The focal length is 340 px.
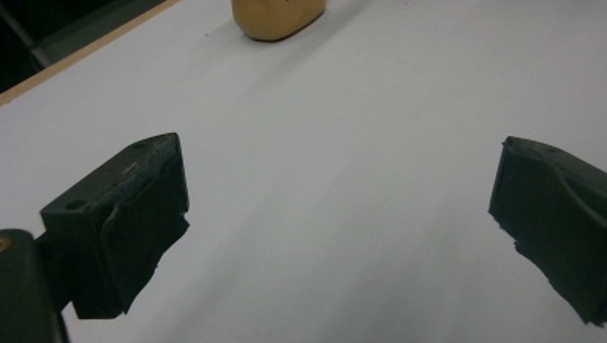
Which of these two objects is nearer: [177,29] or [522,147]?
[522,147]

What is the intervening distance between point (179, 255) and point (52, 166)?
145mm

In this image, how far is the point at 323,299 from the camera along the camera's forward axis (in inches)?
5.31

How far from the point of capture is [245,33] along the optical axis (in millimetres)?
318

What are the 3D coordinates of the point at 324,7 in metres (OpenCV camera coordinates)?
(0.020, -0.149, 0.306)

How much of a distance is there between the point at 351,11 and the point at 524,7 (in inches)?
5.28

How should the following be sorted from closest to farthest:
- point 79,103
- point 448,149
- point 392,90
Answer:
point 448,149
point 392,90
point 79,103

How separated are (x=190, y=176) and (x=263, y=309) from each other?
3.82 inches

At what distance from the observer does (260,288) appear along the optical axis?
144 mm

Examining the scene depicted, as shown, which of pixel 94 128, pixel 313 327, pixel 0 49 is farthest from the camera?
pixel 0 49

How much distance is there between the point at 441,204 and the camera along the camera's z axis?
5.93 inches

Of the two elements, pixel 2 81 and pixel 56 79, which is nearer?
pixel 56 79

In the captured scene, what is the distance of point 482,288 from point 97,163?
0.773 ft

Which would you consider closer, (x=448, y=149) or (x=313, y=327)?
(x=313, y=327)

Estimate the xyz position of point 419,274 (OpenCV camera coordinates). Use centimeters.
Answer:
(4.5, 4.0, 13.2)

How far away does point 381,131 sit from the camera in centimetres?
19.1

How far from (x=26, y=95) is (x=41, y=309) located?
0.383m

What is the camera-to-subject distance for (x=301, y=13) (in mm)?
282

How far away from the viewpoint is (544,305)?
11.5 centimetres

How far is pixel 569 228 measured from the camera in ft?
0.224

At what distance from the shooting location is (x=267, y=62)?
0.895 ft

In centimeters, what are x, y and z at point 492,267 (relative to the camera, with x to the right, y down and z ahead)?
(7.1, 3.6, 12.7)

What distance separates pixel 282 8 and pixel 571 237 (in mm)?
258
